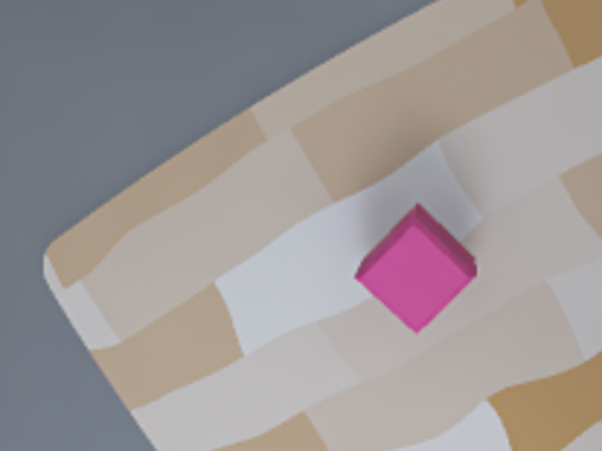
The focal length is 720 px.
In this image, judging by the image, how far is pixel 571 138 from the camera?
0.19 metres

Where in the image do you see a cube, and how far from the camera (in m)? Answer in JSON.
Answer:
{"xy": [417, 269], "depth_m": 0.180}

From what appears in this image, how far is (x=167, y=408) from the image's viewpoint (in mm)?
231

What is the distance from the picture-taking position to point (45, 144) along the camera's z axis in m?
0.22

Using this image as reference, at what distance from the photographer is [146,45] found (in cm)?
20.9

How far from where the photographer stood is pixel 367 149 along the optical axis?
200 millimetres

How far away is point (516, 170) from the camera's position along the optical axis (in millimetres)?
192
